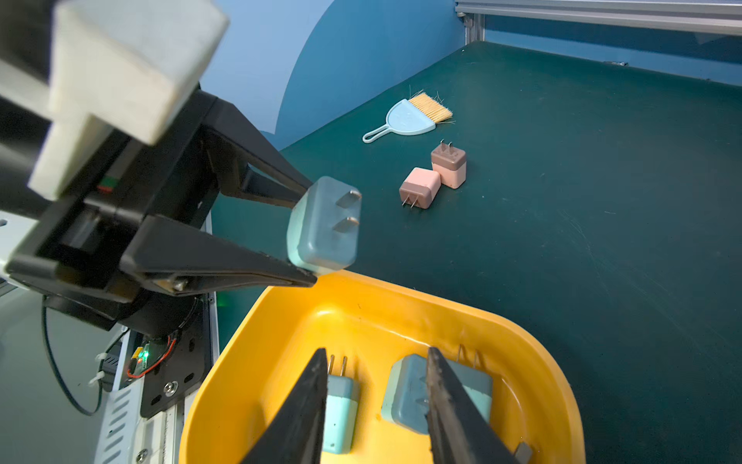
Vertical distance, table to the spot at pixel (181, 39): 25 centimetres
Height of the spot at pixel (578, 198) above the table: 0 centimetres
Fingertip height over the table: 16 centimetres
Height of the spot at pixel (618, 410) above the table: 0 centimetres
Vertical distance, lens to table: 26 centimetres
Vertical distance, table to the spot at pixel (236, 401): 3 centimetres
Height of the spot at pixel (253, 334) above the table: 5 centimetres
